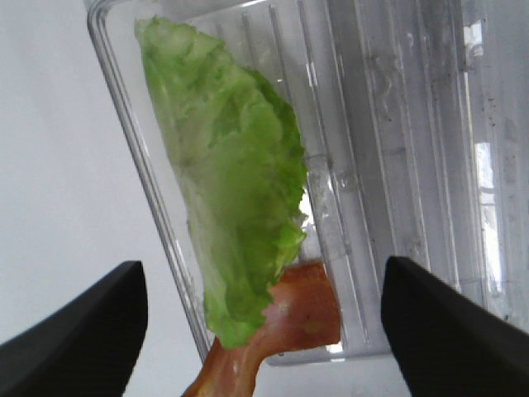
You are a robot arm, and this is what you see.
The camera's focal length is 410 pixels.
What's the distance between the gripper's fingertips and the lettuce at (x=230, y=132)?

Approx. 1.8 in.

